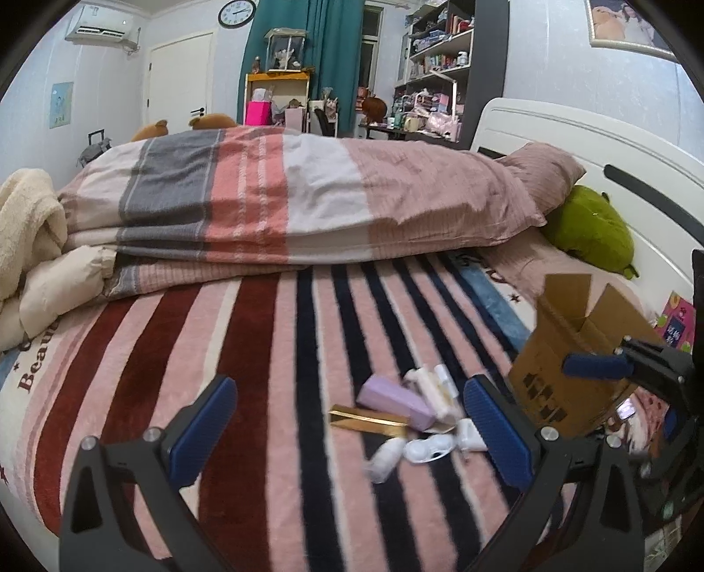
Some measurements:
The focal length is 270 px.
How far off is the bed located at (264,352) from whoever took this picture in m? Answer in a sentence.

From the viewpoint of this photo, the bed located at (264,352) is 0.35m away.

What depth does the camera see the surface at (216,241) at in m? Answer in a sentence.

The range from the camera to the surface at (216,241) is 0.44m.

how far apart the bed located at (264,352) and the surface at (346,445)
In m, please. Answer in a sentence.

Taking depth into account, the bed located at (264,352) and the surface at (346,445) are 0.17m apart.

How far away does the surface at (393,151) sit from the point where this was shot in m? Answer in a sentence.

The camera sees the surface at (393,151) at a depth of 0.59m.

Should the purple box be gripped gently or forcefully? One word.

Gently

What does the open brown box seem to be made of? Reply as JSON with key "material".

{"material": "cardboard"}

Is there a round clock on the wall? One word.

Yes

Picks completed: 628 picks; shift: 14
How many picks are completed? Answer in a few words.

628 picks

